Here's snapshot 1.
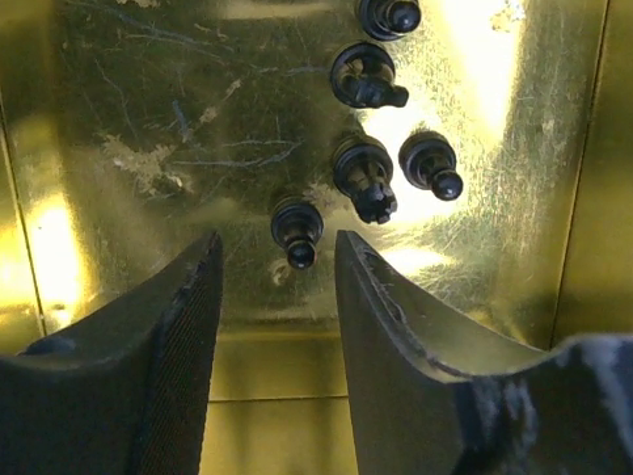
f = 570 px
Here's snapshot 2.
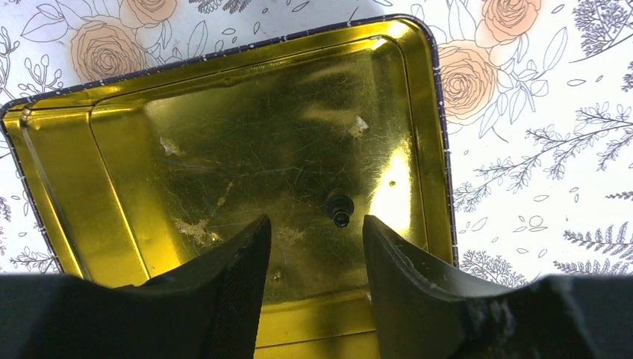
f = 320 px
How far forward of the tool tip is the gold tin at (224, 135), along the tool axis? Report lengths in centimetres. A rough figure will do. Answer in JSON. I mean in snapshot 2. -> {"answer_cm": 5}
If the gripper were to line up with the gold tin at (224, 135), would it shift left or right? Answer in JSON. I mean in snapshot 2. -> {"answer": "left"}
